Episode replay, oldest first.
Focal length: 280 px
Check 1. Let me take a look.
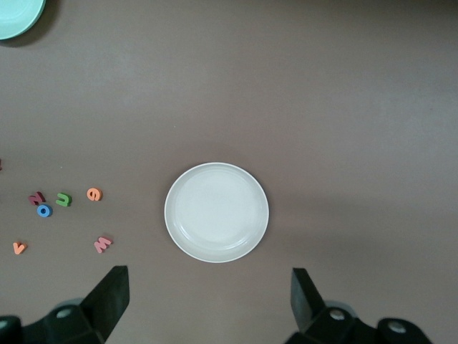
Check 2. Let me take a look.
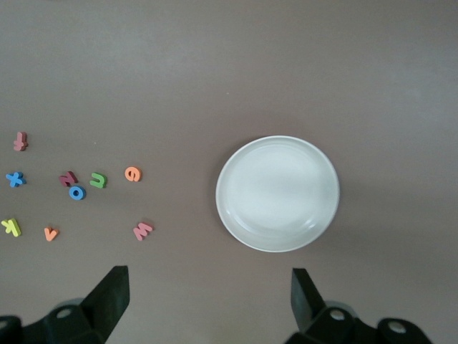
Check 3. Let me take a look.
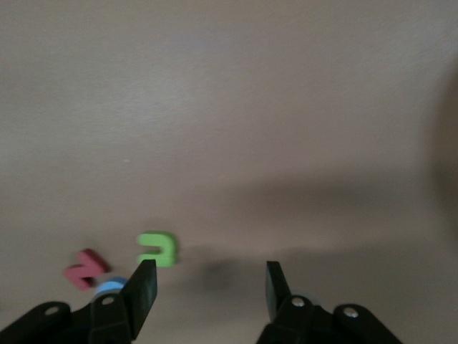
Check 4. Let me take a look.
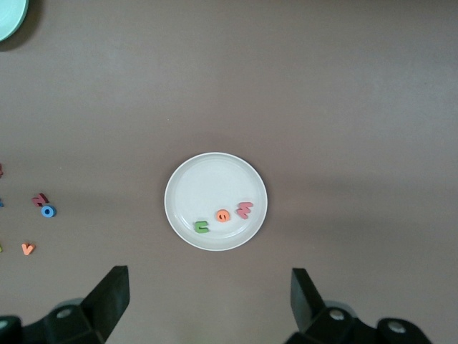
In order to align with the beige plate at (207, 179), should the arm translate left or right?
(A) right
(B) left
B
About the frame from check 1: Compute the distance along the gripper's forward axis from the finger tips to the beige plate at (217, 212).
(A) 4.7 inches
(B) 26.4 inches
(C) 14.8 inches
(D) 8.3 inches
C
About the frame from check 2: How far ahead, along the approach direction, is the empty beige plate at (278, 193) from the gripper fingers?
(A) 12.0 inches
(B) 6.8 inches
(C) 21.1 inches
A
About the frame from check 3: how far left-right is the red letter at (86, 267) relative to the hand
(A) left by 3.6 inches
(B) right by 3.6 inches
A
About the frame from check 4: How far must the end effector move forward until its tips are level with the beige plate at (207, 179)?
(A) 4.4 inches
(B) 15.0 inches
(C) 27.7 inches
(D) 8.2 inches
B
